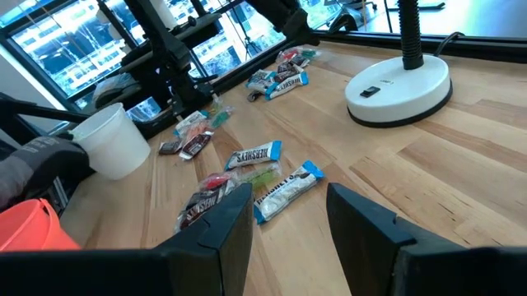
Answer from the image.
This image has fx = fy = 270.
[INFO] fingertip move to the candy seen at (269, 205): 0.9 centimeters to the left, 10.4 centimeters down and 15.5 centimeters forward.
